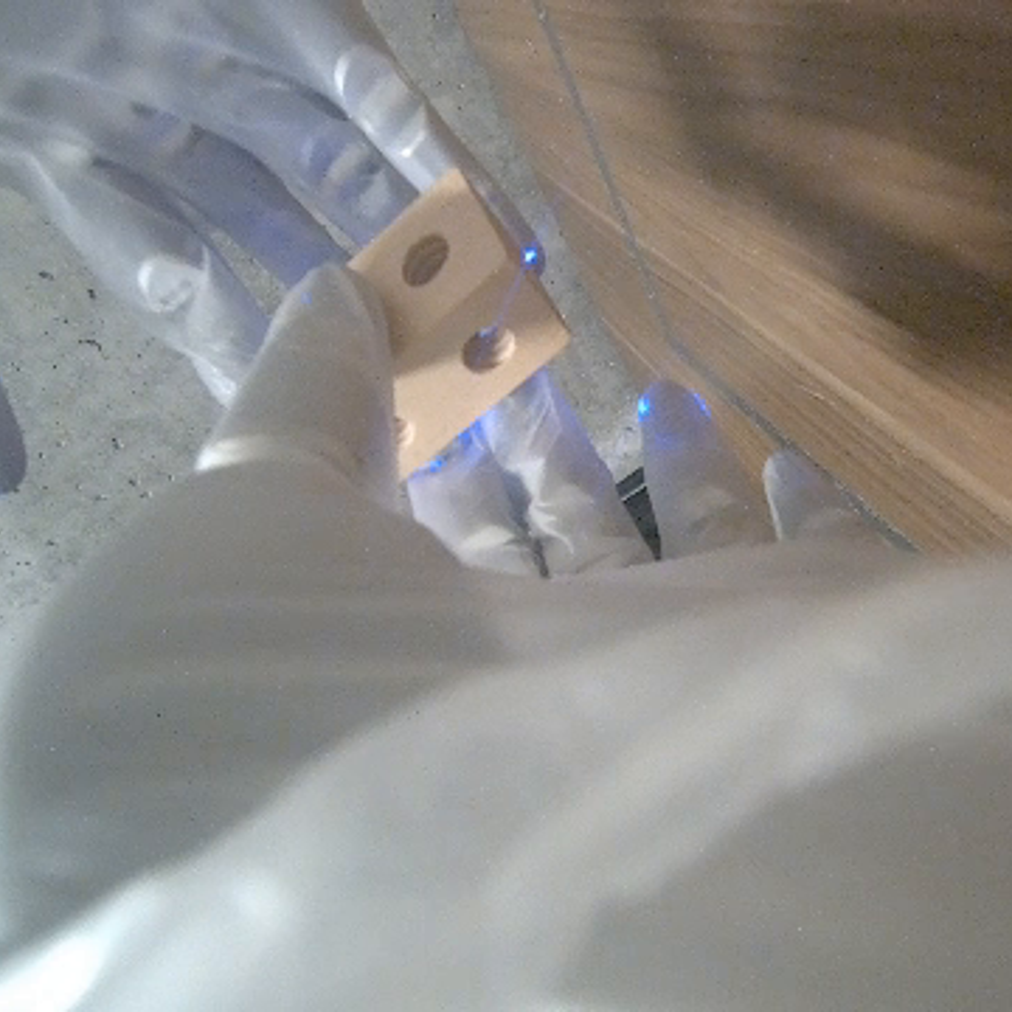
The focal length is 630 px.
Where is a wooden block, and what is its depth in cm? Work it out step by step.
Position in the image: (442, 268)
Opposite edges: (367, 248), (496, 401)
Apparent size = √((496 - 367)² + (401 - 248)²) = 200 px
True size ≈ 3.8 cm
Depth = focal length × true size / apparent size = 630 × 3.8 / 200 = 12.0 cm
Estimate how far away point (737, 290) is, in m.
0.314
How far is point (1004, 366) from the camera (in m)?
0.178
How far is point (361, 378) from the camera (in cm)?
9.1
